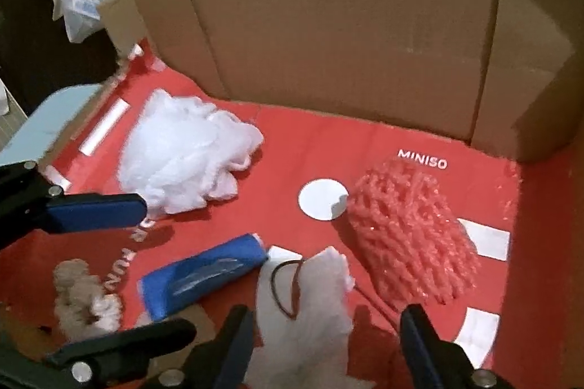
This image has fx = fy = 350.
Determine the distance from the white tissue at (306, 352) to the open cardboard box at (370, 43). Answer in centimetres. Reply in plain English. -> About 19 centimetres apart.
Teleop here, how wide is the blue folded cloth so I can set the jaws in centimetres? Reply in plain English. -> I'd estimate 2 centimetres.
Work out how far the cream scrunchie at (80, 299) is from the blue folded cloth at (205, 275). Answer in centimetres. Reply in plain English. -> Around 9 centimetres.
